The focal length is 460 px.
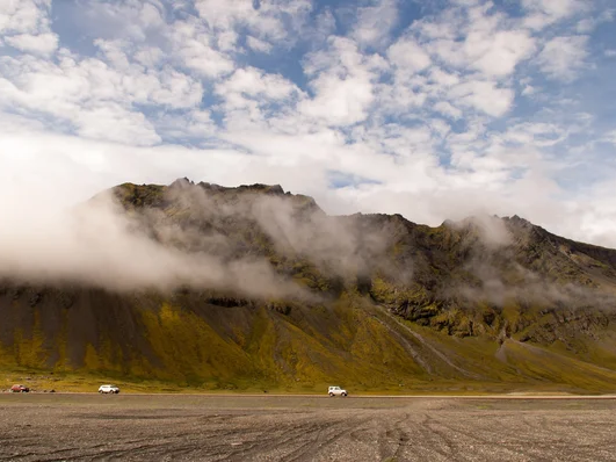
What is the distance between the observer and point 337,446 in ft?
108

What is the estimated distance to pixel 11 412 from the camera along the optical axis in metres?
54.4

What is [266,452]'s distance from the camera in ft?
99.3

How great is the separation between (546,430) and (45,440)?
136 feet

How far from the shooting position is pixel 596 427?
43.8m

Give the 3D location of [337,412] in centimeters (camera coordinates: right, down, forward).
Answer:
(383, 2414, 6134)

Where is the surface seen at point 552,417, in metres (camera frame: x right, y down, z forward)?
(28.19, 21.55, 53.50)

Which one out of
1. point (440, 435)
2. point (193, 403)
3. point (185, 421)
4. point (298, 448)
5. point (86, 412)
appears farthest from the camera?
point (193, 403)

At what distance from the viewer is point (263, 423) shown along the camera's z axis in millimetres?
46975

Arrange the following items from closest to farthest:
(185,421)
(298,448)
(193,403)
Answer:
(298,448), (185,421), (193,403)

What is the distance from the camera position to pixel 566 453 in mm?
30144

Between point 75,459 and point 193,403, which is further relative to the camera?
point 193,403

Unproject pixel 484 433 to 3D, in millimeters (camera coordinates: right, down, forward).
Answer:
(14996, 17297, 39491)

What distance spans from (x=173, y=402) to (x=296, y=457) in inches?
2142

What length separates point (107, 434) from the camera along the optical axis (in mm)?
36595

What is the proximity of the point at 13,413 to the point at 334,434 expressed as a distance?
38804mm

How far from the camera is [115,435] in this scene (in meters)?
36.1

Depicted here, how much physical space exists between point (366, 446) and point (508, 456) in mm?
9544

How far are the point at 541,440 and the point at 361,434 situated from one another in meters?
13.9

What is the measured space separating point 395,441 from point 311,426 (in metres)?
11.6

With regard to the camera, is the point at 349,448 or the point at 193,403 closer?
the point at 349,448

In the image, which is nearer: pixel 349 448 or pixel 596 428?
pixel 349 448

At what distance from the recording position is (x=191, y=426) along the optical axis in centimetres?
4320
